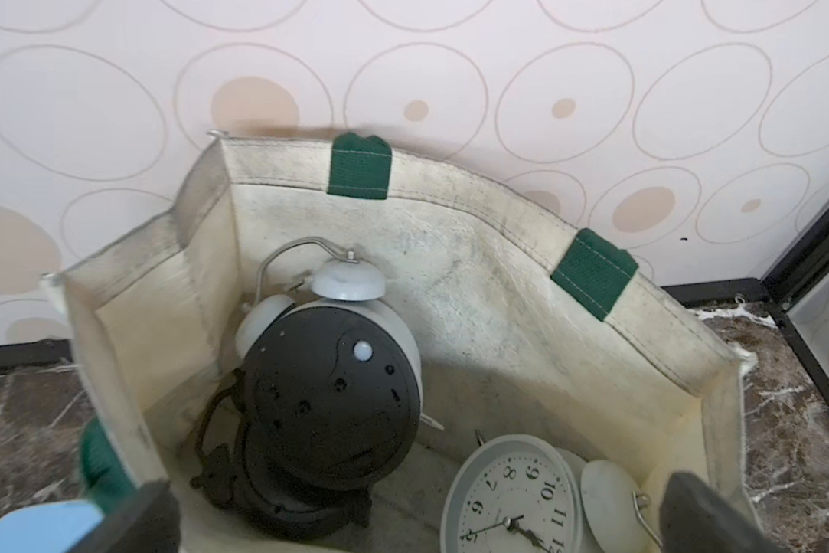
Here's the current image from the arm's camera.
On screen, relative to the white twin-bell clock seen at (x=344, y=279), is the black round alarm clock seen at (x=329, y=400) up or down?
down
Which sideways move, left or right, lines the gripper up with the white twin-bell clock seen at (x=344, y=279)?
left
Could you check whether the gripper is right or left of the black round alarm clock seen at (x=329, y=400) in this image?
right
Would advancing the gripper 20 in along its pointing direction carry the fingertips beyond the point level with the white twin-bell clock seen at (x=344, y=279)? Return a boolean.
true
